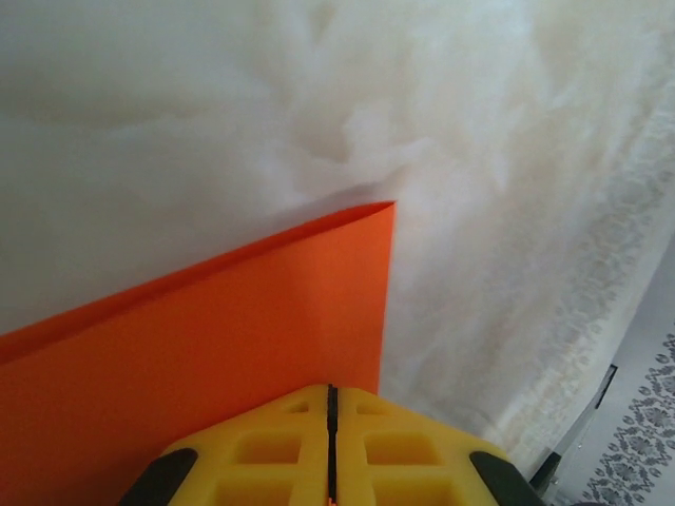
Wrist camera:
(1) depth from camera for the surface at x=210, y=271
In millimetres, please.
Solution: Roughly 63 mm.
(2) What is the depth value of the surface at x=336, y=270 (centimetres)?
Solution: 8.1 cm, roughly.
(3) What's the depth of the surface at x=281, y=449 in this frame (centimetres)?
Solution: I'd estimate 7.2 cm.
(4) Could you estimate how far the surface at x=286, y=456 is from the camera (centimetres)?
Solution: The surface at x=286, y=456 sits about 7.3 cm away.
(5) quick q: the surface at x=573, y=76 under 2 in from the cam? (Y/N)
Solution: N
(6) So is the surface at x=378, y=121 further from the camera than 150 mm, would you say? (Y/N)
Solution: N
